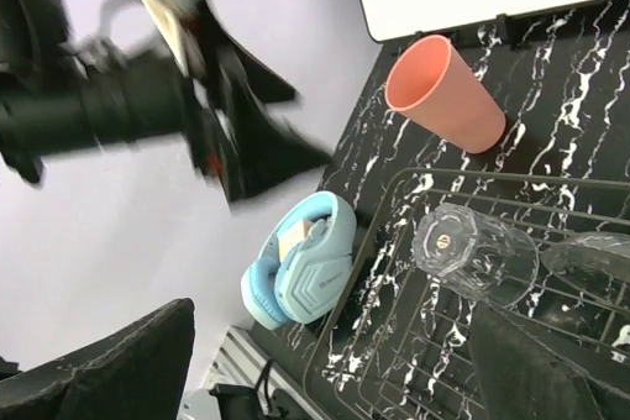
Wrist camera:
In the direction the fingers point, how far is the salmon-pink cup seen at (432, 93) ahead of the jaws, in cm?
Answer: 34.1 cm
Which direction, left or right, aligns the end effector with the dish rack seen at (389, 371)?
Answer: Right
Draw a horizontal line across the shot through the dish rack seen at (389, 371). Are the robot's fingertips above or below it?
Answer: Above
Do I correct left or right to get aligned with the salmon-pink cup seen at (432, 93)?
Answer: Right
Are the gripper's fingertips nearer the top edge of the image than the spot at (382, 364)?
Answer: Yes
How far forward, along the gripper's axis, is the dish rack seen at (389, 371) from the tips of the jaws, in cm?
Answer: 16.9 cm
